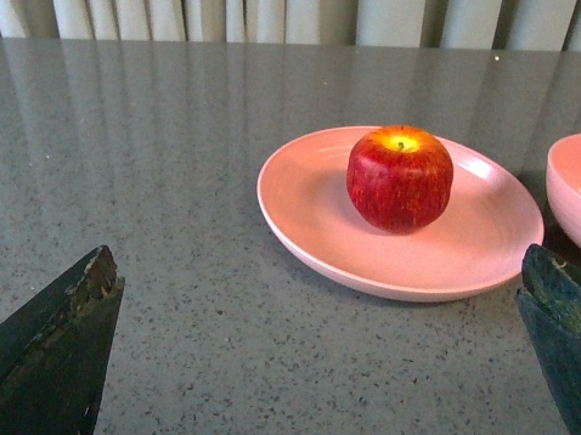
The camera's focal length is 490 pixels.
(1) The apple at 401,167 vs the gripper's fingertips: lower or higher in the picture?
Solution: Higher
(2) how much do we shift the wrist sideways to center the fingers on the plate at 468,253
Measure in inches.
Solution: Right 4.9 in
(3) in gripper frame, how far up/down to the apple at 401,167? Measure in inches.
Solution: Down 3.6 in
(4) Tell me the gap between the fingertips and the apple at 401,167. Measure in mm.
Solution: 214 mm
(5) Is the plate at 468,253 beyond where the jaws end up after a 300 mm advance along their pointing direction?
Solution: No
